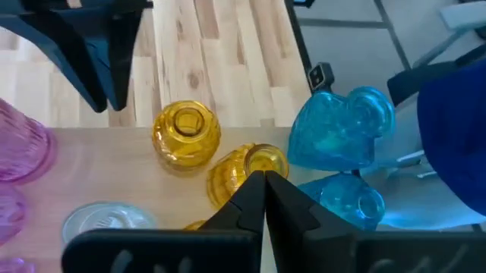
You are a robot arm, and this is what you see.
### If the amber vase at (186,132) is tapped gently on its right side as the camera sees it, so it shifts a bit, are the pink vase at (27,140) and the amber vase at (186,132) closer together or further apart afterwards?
closer together

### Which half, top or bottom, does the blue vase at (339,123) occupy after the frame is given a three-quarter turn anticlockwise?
bottom

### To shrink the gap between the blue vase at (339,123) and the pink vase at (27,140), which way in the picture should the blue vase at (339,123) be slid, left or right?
left

